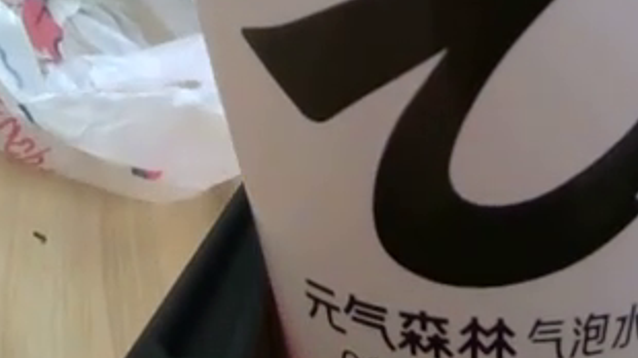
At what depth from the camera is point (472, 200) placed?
2.55 inches

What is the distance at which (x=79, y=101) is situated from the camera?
270mm

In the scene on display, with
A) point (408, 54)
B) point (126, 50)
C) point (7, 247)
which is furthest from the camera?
point (126, 50)

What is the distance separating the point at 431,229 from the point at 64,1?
0.40 meters

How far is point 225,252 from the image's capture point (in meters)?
0.10

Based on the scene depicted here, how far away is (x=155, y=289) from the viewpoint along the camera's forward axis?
41.8 cm

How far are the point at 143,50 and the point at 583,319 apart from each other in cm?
36.8

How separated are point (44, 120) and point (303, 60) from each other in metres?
0.22

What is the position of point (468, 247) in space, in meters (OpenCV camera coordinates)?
(0.015, 0.007, 0.067)

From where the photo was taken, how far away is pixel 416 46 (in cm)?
6.0

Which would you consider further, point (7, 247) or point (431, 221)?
point (7, 247)

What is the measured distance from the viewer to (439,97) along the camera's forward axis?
0.201 feet

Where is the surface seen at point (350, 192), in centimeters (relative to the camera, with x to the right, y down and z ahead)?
(0.4, 0.1, 7.0)

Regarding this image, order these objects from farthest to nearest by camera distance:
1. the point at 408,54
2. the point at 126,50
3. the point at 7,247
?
the point at 126,50 > the point at 7,247 > the point at 408,54

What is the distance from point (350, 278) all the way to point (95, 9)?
401 mm

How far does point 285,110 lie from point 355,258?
0.02 m

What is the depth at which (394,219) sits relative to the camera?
69 millimetres

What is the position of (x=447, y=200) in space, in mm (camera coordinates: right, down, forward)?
(13, 2, 66)

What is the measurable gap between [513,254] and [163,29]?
0.40 metres

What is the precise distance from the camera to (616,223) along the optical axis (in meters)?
0.06

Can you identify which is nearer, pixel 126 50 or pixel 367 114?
pixel 367 114

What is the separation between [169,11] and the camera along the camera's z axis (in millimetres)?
445

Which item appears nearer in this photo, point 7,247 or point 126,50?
point 7,247
